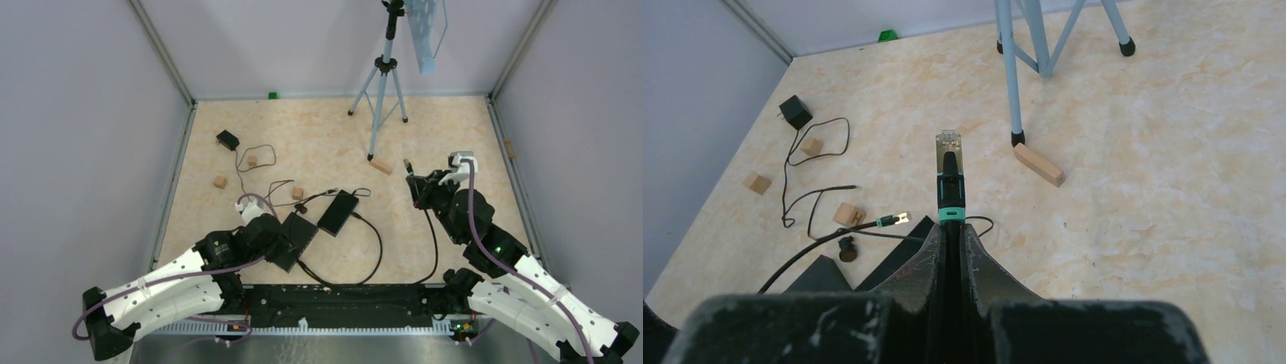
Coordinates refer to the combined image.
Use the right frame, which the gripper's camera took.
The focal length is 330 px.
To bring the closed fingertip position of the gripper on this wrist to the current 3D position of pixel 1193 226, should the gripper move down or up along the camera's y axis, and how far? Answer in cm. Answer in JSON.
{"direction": "down", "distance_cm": 2.3}

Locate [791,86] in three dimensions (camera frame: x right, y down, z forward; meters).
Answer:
(-0.417, -0.236, 0.787)

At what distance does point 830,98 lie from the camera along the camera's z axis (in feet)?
2.302

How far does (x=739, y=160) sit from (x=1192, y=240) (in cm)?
83.1

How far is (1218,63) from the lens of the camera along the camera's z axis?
42.3 cm

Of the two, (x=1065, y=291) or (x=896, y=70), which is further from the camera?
(x=896, y=70)

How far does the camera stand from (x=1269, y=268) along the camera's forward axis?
0.304 m

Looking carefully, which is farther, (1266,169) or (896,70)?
(896,70)

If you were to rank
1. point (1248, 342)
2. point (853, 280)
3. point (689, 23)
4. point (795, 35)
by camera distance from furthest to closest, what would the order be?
point (795, 35), point (689, 23), point (853, 280), point (1248, 342)

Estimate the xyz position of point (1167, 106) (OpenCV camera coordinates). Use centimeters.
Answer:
(26.2, -10.2, 42.0)

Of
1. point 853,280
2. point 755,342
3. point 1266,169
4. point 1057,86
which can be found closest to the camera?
point 755,342

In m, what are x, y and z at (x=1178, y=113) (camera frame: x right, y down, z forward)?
(0.270, -0.088, 0.409)

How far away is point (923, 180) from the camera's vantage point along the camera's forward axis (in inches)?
19.77

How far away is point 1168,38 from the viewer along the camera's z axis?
469 millimetres

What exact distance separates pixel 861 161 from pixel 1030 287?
14.10 inches

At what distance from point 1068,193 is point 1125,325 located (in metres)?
0.395

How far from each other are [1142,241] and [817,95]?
27.26 inches

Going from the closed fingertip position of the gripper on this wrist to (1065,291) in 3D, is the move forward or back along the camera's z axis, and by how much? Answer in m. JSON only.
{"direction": "forward", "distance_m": 0.208}

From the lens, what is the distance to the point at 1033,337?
3.1cm

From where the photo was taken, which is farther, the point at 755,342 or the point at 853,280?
the point at 853,280

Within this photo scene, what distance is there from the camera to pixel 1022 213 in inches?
16.49

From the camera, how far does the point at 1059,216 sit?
0.400m

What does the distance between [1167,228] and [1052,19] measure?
16.35 inches

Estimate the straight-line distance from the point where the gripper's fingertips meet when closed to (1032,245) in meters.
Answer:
0.265

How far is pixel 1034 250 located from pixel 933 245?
0.987 feet

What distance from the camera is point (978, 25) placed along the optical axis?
0.668 meters

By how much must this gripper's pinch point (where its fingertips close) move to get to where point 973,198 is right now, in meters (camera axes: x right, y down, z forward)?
(0.016, 0.000, 0.306)
